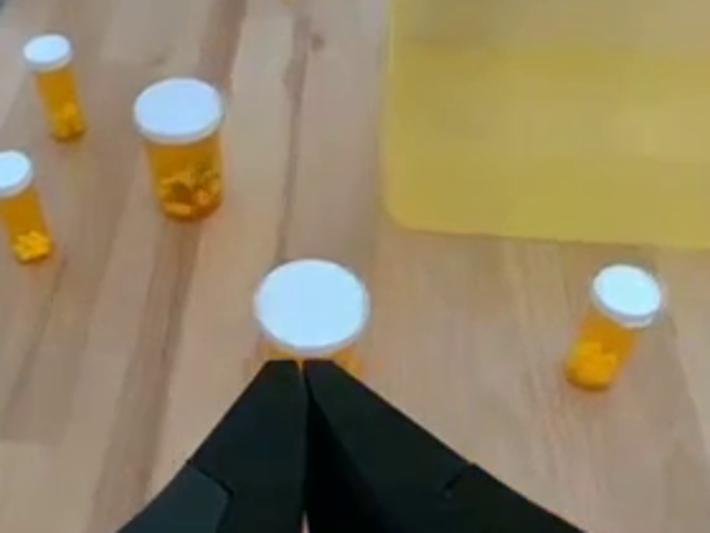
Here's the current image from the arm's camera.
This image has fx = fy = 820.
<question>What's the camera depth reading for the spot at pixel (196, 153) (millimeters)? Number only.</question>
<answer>411</answer>
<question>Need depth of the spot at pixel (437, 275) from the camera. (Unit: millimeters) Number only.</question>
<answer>434</answer>
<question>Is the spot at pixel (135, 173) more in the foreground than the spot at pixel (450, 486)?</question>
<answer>Nope.</answer>
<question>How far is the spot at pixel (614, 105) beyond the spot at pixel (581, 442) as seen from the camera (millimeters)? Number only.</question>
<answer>143</answer>
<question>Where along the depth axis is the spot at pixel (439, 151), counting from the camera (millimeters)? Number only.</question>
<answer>402</answer>
